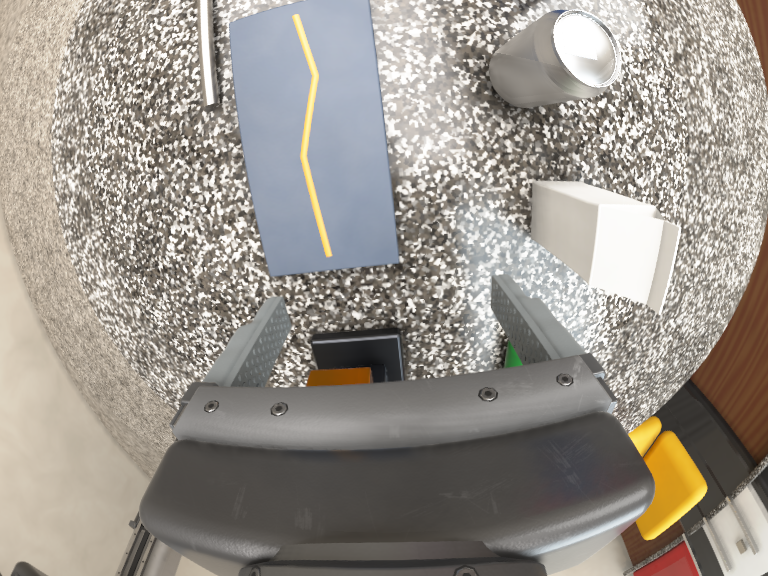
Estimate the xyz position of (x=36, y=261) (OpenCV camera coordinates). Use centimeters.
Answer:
(-224.3, -17.1, 109.3)

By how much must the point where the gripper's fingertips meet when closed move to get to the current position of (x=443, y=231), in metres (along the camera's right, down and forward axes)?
(0.054, -0.061, 0.125)

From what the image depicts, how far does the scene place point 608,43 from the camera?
112 mm

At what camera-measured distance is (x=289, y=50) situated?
0.669 ft

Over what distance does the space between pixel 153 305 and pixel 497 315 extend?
402 mm

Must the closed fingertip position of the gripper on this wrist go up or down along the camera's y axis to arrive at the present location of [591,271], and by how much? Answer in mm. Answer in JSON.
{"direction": "up", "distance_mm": 19}

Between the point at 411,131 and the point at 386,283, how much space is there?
5.86 inches

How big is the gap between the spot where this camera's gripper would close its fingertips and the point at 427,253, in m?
0.15

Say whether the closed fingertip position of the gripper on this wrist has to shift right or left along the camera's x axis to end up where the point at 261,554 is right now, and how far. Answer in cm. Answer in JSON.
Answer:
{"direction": "left", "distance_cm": 2.3}

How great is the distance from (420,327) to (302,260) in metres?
0.14

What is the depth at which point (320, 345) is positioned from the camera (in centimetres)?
32.6

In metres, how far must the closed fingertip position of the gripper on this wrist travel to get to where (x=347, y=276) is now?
0.15

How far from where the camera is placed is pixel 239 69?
20.9 cm

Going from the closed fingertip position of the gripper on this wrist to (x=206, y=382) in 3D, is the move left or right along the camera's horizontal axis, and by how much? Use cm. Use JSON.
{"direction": "left", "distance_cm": 6.5}

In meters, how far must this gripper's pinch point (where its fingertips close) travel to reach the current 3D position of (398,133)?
0.17

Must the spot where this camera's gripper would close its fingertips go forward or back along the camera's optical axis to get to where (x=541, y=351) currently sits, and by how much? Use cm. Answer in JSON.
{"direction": "back", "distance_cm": 6.3}

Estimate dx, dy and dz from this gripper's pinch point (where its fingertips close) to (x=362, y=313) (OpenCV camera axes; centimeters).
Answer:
(-2.5, 1.9, 16.5)

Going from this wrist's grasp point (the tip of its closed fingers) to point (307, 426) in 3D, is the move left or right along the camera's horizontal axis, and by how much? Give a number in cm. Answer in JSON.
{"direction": "left", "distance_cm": 1.9}

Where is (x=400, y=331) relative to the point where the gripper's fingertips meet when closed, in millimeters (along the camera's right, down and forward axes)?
(15, 39, 164)

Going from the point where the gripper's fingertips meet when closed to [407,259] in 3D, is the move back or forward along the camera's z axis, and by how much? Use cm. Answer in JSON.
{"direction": "forward", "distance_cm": 13.8}
